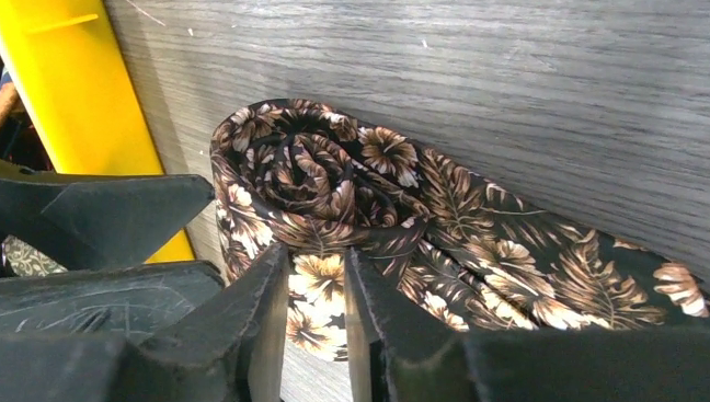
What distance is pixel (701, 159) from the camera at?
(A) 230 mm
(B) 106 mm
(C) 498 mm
(B)

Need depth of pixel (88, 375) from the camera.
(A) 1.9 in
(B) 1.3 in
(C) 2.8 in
(B)

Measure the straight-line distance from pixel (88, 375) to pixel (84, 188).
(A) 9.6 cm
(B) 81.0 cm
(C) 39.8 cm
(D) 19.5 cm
(D)

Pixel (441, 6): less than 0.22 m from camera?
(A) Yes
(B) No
(A)

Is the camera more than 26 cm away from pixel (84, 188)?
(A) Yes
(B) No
(B)

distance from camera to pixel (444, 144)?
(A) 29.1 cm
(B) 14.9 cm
(B)

